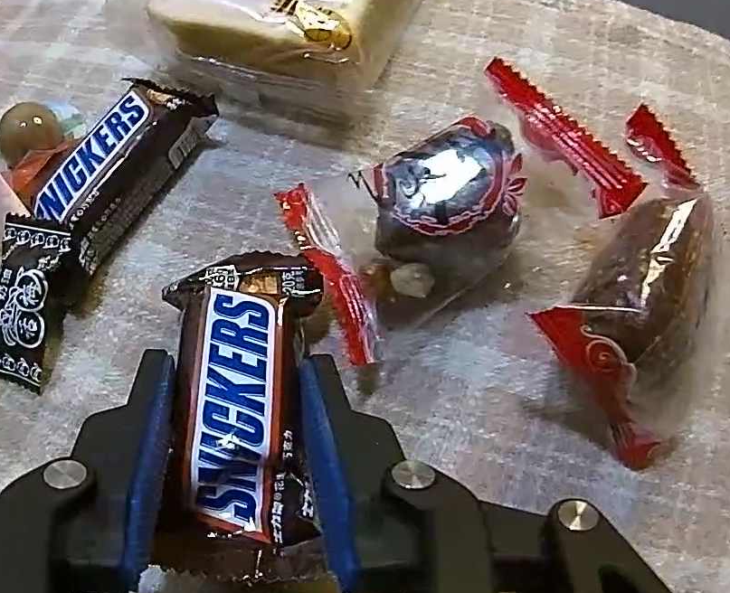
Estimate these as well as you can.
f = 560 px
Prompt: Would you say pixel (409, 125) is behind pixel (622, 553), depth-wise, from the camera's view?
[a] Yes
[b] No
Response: [a] Yes

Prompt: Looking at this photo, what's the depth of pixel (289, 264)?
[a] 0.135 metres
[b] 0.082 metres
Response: [a] 0.135 metres

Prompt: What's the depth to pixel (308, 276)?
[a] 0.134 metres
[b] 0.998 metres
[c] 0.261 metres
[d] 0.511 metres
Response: [a] 0.134 metres

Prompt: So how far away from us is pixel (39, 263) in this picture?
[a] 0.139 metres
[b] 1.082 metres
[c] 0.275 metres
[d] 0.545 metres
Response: [a] 0.139 metres

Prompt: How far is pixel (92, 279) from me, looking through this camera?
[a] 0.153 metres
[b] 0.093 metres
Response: [a] 0.153 metres

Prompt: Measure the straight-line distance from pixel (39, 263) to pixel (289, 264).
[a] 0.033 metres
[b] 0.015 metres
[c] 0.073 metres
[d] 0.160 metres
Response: [c] 0.073 metres

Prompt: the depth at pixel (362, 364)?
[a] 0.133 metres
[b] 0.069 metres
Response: [a] 0.133 metres

